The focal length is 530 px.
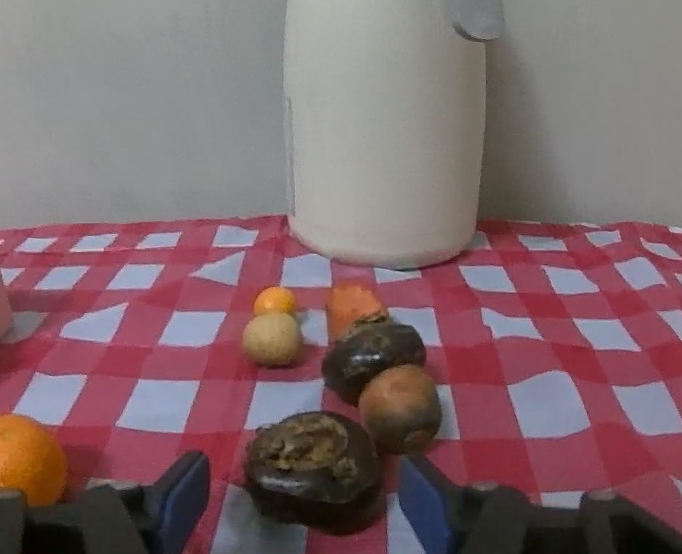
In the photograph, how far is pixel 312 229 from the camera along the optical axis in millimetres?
339

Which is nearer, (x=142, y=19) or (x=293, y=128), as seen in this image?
(x=293, y=128)

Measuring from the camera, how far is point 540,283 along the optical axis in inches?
12.67

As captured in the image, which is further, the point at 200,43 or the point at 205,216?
the point at 205,216

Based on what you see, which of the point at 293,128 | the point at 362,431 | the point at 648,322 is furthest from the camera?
the point at 293,128

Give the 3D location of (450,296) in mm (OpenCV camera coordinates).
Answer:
(62, 10, 300)

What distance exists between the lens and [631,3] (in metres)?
0.379

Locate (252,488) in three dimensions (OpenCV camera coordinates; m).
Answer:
(-0.027, 0.066, 0.158)

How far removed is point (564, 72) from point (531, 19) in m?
0.054

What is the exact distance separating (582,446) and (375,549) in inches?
3.78

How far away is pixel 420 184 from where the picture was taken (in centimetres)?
31.3

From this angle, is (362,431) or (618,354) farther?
(618,354)

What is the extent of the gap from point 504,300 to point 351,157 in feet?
0.393

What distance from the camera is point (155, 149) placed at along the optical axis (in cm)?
44.8

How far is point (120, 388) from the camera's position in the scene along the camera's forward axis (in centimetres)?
22.7

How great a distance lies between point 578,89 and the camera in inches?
16.34

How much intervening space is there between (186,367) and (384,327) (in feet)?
0.320

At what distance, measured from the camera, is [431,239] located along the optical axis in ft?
1.082

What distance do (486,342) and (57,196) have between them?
1.358ft

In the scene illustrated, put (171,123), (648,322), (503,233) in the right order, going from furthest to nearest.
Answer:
(171,123)
(503,233)
(648,322)

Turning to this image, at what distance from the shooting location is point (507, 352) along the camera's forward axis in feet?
0.822

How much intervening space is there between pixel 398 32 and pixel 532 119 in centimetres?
20.4

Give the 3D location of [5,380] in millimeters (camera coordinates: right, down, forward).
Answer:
(-166, 48, 228)
